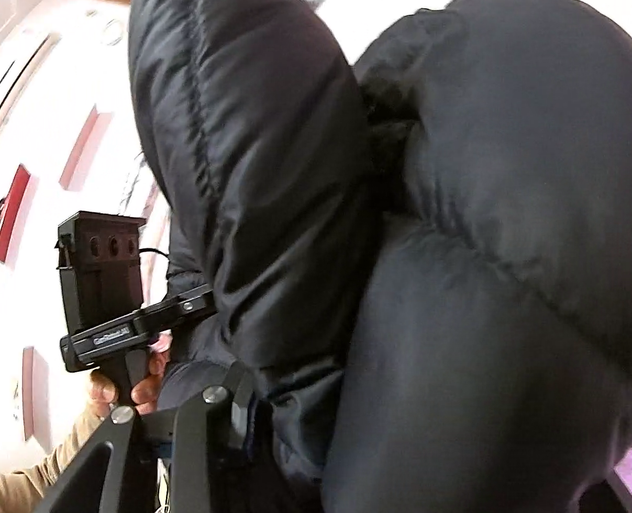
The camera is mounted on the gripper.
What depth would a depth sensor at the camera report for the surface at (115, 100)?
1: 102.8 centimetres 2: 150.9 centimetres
2: 150.9 centimetres
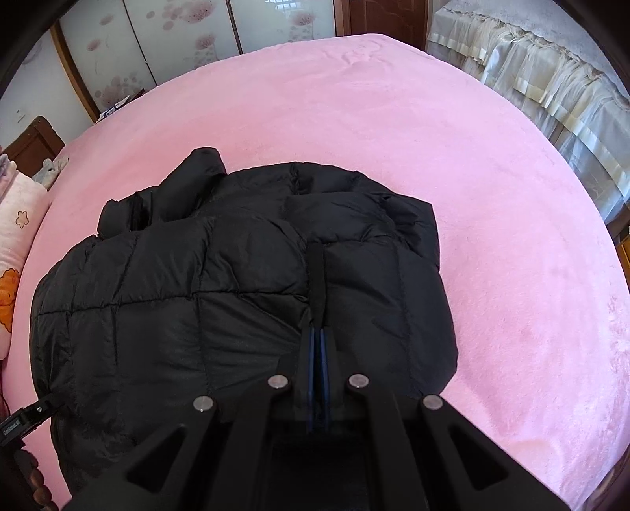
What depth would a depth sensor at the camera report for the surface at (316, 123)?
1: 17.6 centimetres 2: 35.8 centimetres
2: 35.8 centimetres
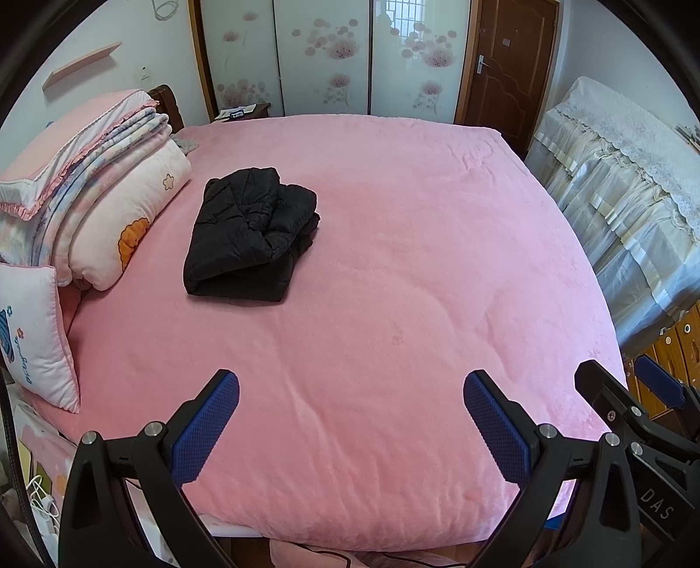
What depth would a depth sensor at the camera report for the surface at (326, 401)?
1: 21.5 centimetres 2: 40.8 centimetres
2: 40.8 centimetres
